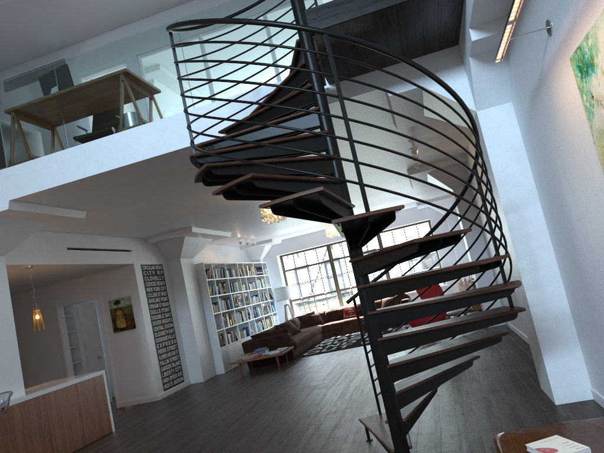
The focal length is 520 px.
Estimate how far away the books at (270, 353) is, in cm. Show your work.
Endpoints: (261, 354), (279, 351)
True size ~ 37.1 cm
Size in pixels = sqrt((279 - 261)**2 + (354 - 351)**2) = 18 px
Depth = focal length * true size / size in pixels = 520 * 37.1 / 18 = 1071.8 cm
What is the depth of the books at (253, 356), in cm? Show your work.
Endpoints: (242, 358), (261, 354)
True size ~ 40.3 cm
Size in pixels = sqrt((261 - 242)**2 + (358 - 354)**2) = 19 px
Depth = focal length * true size / size in pixels = 520 * 40.3 / 19 = 1102.9 cm
